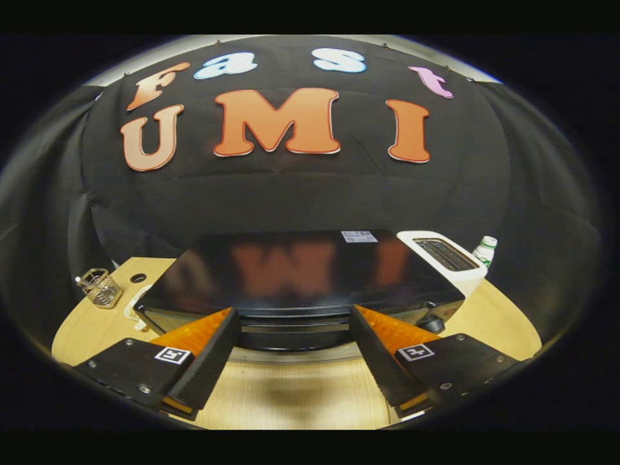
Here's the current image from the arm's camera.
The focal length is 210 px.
Q: Tell me if point x=364, y=106 is farther away than point x=195, y=320.
A: yes
Q: Distance from point x=364, y=106 to point x=247, y=117?
A: 36.7 centimetres
Q: Which lies at the greater depth: point x=140, y=170 or point x=156, y=230?
A: point x=156, y=230
